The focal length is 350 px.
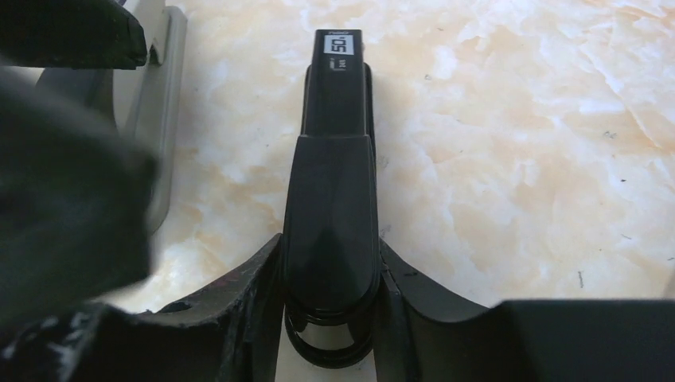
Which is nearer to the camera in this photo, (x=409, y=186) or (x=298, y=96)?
(x=409, y=186)

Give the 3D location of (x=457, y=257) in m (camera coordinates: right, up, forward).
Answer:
(0.055, -0.030, 0.159)

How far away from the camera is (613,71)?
0.20 metres

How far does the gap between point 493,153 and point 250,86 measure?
141 mm

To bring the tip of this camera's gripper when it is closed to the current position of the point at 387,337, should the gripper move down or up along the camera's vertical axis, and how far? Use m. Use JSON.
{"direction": "down", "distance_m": 0.020}

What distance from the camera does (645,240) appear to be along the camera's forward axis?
15.8 cm

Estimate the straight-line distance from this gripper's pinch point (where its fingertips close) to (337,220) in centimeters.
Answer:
4.9

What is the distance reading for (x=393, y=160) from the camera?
17.9 cm

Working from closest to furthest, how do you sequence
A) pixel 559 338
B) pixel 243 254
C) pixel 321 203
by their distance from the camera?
pixel 559 338 → pixel 321 203 → pixel 243 254

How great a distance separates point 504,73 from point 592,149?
6.3 centimetres

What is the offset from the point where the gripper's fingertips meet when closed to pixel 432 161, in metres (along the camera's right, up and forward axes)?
(0.053, 0.037, 0.029)

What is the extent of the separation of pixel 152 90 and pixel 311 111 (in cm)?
11.6

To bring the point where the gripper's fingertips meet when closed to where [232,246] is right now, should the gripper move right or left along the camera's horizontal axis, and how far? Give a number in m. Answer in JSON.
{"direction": "left", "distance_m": 0.047}

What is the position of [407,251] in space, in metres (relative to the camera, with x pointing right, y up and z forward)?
(0.032, -0.027, 0.160)

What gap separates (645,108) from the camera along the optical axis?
0.19 m

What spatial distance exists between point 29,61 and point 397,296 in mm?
106

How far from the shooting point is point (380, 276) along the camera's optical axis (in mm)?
96

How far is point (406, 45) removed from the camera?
0.686ft

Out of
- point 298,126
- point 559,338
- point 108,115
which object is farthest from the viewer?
point 298,126

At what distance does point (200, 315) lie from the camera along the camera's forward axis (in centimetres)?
6.6

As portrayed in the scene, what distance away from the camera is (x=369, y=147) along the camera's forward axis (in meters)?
0.12

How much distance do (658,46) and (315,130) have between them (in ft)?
0.73

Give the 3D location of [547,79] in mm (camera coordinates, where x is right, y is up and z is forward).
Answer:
(121, 66, 196)

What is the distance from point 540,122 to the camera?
0.607 ft

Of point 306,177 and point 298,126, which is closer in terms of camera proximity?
point 306,177

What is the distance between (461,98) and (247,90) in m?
0.12
